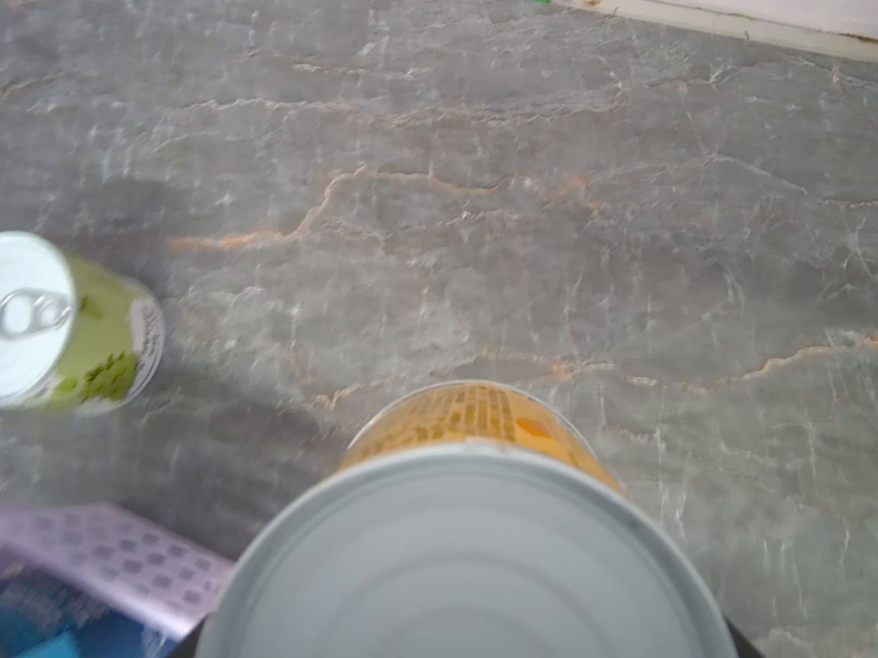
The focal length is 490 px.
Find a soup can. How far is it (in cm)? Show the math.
Position in the image: (35, 331)
Endpoints: (36, 407), (39, 237)
Size in the image = √((39 - 36)² + (407 - 237)²) = 170 px
Actual size ≈ 7.2 cm
Distance = focal length · actual size / size in the image = 490 · 7.2 / 170 = 20.8 cm
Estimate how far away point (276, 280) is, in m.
0.279
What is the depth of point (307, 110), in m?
0.298
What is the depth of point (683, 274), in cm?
26.6
